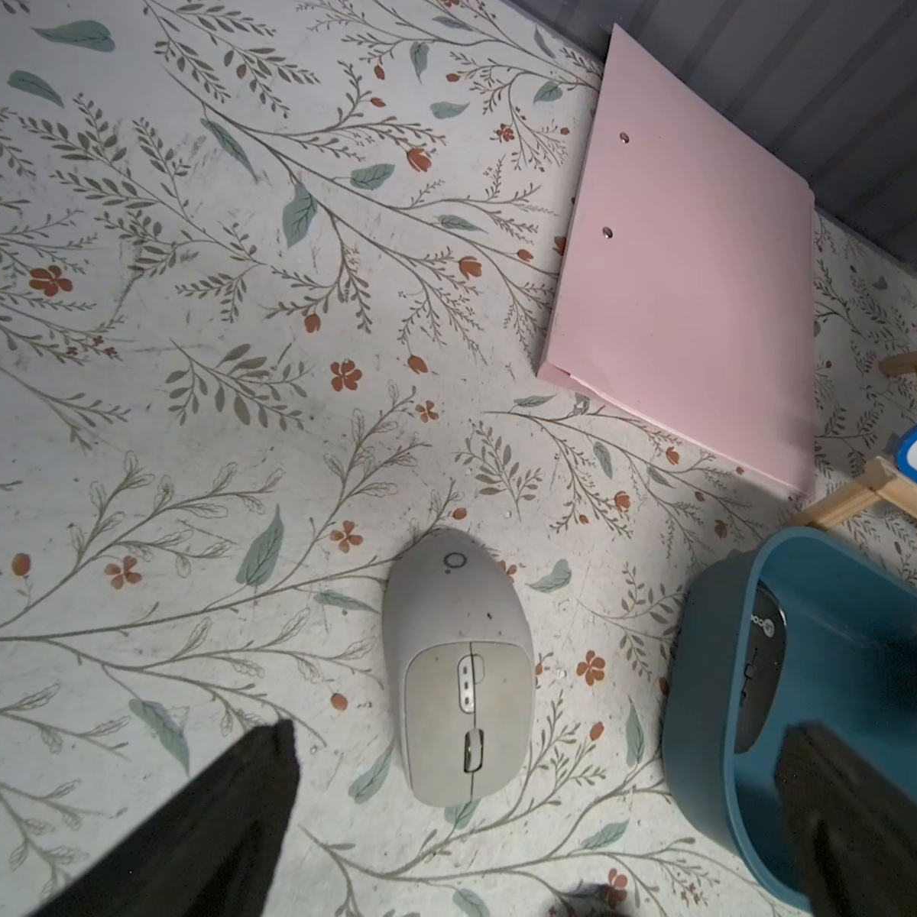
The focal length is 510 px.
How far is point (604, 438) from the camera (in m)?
0.326
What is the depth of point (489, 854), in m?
0.236
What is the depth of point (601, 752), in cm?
27.0
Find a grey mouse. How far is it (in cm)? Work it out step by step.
Location: (457, 632)
Opposite edges: (388, 675), (533, 656)
Apparent size = √((533 − 388)² + (675 − 656)²) = 146 px
Physical size ≈ 6.3 cm
Distance from the camera = focal length × physical size ÷ apparent size = 510 × 6.3 ÷ 146 = 22.0 cm
